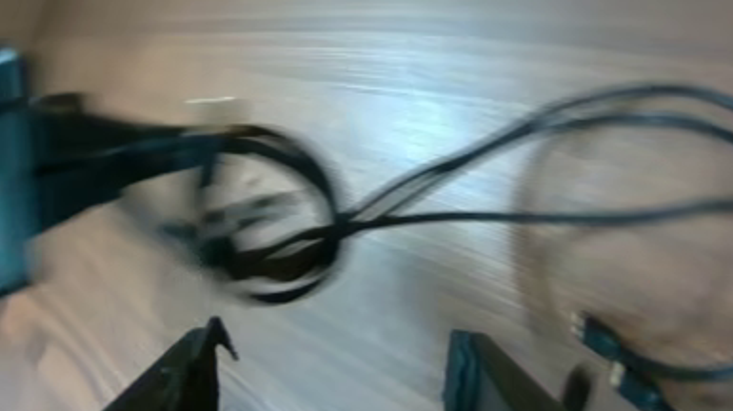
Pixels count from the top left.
planar TCP move to the connector at (x=633, y=383) ... Right 145 millimeters; down 169 millimeters.
the connector at (x=633, y=383) depth along approach from the jaw tips ... 156 millimeters.
